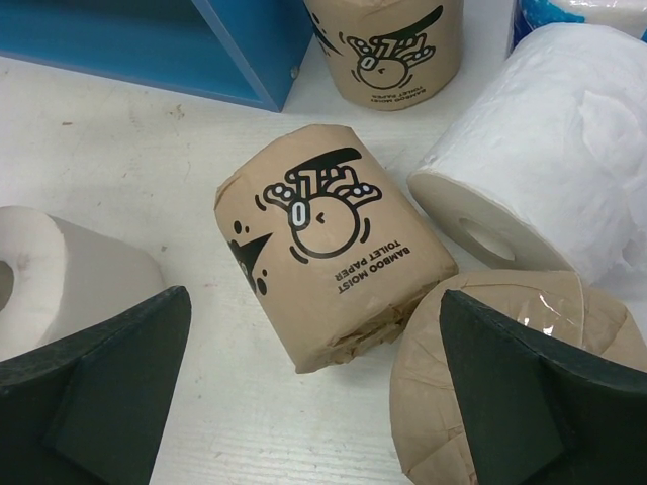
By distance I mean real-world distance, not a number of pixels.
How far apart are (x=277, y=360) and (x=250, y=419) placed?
45 millimetres

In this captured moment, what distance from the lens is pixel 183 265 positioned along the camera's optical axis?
352 millimetres

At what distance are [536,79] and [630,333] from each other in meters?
0.121

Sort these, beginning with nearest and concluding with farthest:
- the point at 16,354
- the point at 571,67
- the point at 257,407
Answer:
the point at 571,67 → the point at 16,354 → the point at 257,407

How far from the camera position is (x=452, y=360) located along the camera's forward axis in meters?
0.135

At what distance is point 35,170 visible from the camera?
0.424 m

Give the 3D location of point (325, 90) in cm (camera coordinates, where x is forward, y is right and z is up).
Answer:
(36.0, 0.1, 12.5)

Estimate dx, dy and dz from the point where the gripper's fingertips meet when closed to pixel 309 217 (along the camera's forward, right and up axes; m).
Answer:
(0.074, -0.003, 0.031)

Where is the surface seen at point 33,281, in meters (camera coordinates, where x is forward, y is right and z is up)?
(0.259, -0.172, -0.023)

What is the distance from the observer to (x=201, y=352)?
0.329m

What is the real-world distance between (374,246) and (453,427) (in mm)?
88

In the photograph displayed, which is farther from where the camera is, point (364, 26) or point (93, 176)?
point (93, 176)

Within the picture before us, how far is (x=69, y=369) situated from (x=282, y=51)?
0.313m

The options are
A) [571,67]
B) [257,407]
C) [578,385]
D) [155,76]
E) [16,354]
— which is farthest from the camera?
[155,76]

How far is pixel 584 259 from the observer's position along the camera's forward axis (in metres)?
0.195

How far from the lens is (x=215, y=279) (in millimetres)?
341

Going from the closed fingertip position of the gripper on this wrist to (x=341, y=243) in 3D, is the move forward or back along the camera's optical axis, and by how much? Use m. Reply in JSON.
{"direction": "forward", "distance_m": 0.068}

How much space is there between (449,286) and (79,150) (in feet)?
1.255

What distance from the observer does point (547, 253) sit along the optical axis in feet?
0.649

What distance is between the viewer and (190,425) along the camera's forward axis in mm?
316

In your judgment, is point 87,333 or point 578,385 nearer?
point 578,385

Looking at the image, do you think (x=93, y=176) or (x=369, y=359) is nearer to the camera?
(x=369, y=359)

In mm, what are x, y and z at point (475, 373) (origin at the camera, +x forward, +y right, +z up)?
(115, 40, -34)

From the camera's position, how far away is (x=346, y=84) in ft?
1.056

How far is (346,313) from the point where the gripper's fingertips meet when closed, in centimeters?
6.3

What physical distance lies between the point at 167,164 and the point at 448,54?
245 millimetres

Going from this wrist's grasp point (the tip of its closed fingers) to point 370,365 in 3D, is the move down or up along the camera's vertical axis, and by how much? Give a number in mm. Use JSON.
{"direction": "down", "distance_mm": 64}
